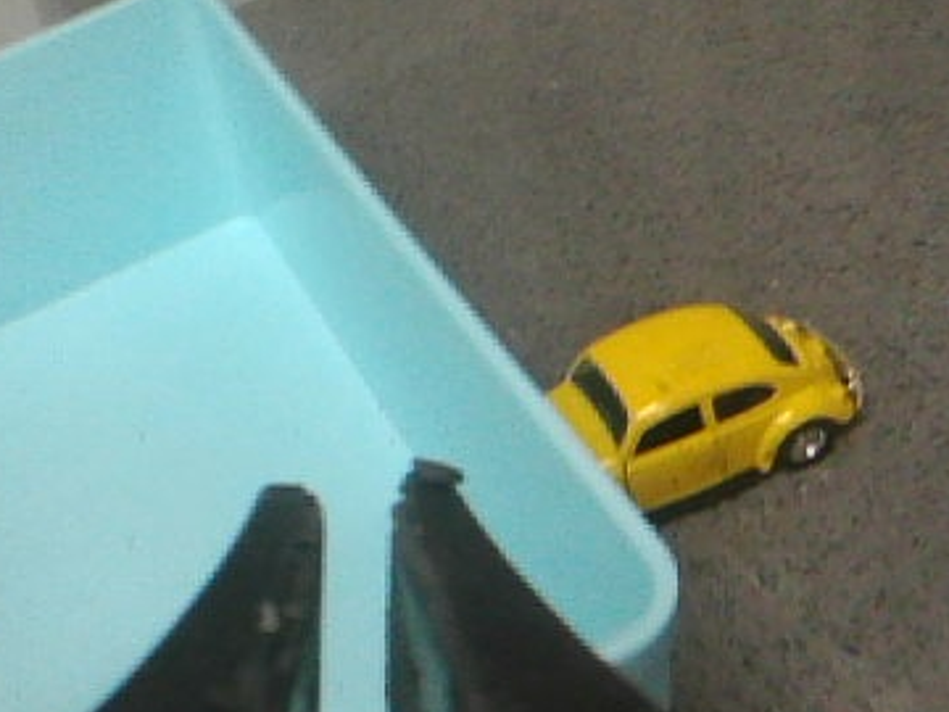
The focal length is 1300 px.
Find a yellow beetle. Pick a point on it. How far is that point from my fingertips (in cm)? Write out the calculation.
Where the fingertips would meet: pixel (340, 638), depth ≈ 11.6 cm
Yellow beetle: pixel (691, 399), depth ≈ 34.4 cm
Forward = object depth − fingertip depth = 34.4 − 11.6 = 22.8 cm
Right of the fingertips ≈ 9.2 cm
Down from the fingertips ≈ 0.1 cm
Distance = √(forward² + right² + down²) = √(22.8² + 9.2² + 0.1²) = 24.6 cm
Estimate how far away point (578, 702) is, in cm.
7.5
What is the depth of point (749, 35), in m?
0.533
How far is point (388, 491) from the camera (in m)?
0.388
